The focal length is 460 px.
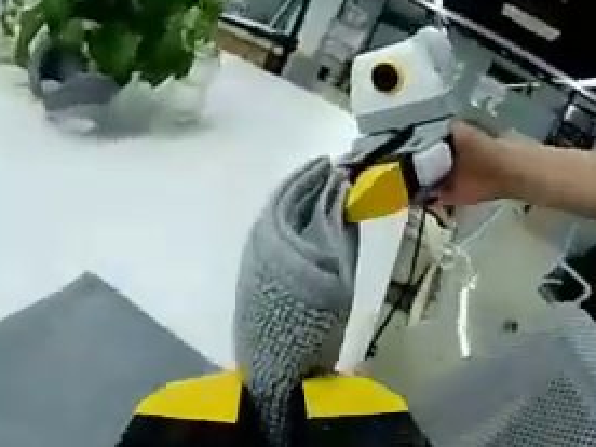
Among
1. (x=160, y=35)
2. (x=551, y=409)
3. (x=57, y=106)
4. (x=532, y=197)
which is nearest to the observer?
(x=551, y=409)

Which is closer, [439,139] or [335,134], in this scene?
[439,139]

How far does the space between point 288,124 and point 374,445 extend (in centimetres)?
107.6

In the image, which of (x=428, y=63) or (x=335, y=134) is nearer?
(x=428, y=63)

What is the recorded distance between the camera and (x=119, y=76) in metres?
0.60

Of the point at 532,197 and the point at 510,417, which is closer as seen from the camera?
the point at 510,417

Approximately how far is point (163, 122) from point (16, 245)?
1.513 feet

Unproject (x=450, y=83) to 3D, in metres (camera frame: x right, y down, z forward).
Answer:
(0.117, -0.104, 0.323)

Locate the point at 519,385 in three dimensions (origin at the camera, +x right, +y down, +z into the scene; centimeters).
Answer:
(14.2, 10.9, 25.9)

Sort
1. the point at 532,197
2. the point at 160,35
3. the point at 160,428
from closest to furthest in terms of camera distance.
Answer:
the point at 160,428 < the point at 532,197 < the point at 160,35

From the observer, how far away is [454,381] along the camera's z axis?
0.30 metres

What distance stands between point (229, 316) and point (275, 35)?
5.930ft

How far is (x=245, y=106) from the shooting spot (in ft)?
3.55

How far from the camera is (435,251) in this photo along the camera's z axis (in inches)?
41.98

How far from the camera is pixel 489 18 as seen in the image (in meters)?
4.86

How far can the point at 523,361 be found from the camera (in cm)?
26.5

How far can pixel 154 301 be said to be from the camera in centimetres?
36.7

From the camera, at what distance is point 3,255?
31.3cm

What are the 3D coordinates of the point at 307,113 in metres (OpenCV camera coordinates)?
(0.029, -0.329, 1.344)

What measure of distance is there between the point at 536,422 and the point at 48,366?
0.31 m

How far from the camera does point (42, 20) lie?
56.6 centimetres

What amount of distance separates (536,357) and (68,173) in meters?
0.48

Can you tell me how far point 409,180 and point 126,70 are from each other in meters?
0.50
